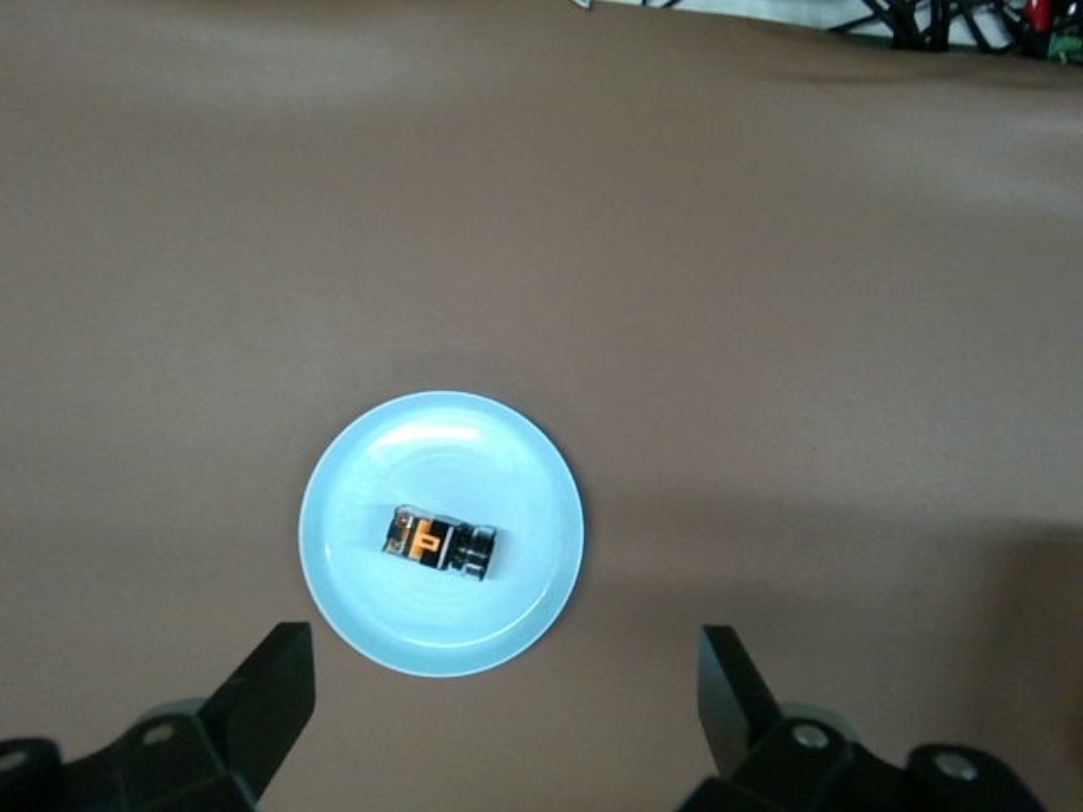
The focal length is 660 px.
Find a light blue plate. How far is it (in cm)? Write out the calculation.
Pixel: (457, 455)
Edges: (300, 534), (582, 534)
Apparent span = 582 − 300 = 282 px
Real span ≈ 18.6 cm
Distance = focal length × real span / apparent span = 660 × 18.6 / 282 = 43.5 cm
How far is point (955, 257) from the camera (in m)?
0.46
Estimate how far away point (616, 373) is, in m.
0.45
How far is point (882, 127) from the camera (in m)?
0.46
